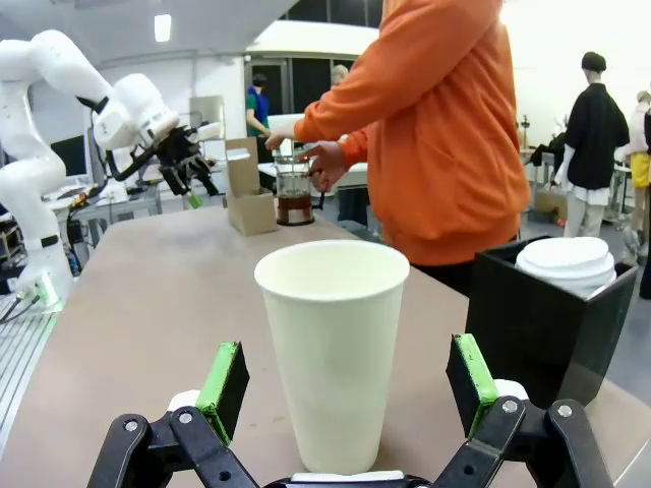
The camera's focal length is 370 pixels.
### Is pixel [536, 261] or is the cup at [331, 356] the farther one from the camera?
pixel [536, 261]

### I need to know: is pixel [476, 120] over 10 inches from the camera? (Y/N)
Y

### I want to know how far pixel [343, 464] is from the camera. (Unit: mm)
~229 millimetres

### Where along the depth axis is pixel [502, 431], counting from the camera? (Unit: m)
~0.084 metres

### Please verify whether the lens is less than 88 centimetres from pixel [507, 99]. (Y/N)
Y

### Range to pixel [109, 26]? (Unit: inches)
~130.2 inches

